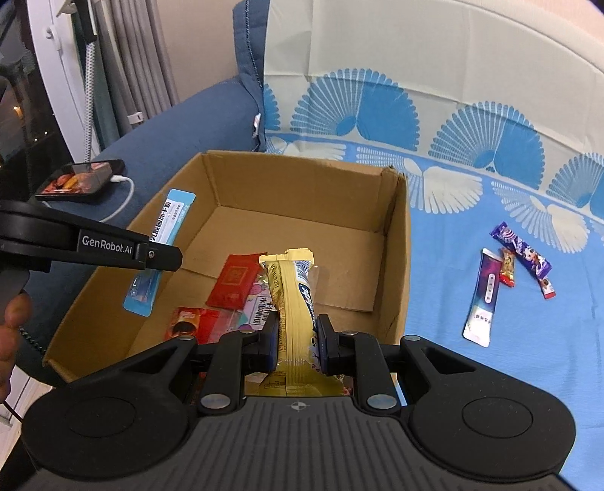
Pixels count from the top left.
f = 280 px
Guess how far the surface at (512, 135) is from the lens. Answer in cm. approx. 41.0 cm
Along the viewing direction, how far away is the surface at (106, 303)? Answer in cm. approx. 24.2 cm
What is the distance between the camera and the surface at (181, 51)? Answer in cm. approx. 71.3 cm
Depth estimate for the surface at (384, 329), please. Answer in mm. approx. 232 mm
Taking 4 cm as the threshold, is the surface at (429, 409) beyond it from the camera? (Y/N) Y
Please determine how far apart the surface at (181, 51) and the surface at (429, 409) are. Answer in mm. approx. 1063 mm
